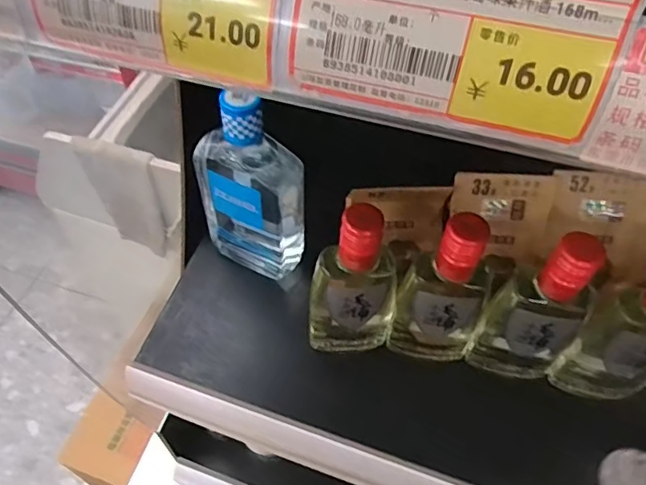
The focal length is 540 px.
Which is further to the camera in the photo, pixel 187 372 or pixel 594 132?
pixel 187 372

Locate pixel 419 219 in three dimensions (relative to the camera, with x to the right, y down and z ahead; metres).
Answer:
(0.070, -0.017, 0.400)

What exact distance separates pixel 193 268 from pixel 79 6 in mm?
378

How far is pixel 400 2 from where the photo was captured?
11.9 cm

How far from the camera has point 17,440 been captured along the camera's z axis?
5.163 feet

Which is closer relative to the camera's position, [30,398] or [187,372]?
[187,372]

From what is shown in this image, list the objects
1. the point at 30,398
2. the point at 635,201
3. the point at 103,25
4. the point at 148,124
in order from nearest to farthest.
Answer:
the point at 103,25, the point at 635,201, the point at 148,124, the point at 30,398

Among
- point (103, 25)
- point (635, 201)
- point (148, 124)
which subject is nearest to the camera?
point (103, 25)

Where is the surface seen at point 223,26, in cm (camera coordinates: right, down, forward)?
(-2.4, -5.2, 12.9)

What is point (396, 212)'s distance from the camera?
1.291 ft

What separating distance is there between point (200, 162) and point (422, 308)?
20.1 centimetres

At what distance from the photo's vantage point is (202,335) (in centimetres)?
46.5

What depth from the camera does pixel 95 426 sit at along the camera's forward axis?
3.063ft

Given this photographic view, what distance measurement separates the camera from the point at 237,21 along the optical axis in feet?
0.418

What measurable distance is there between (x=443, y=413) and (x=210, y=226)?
0.977 feet

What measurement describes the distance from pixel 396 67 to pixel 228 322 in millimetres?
389

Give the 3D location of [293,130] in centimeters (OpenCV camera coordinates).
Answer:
(-2.6, -9.7, 46.7)

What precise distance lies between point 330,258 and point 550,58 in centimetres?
26.9

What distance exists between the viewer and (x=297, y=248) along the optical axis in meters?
0.481

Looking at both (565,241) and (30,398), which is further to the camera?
(30,398)

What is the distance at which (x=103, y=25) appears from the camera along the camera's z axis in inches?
5.40

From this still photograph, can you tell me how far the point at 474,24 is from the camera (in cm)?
11.7

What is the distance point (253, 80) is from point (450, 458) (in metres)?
0.518
